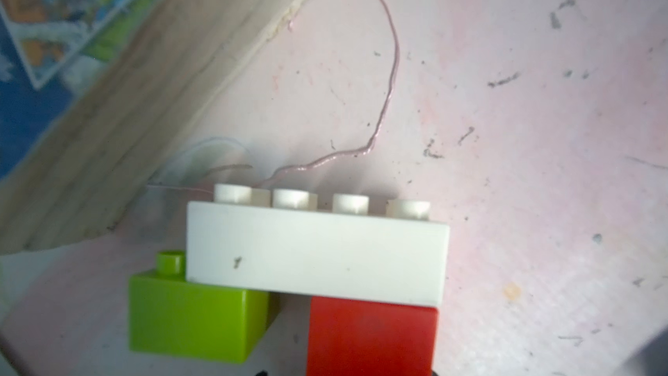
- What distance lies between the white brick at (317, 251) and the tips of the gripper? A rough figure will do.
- 5 centimetres
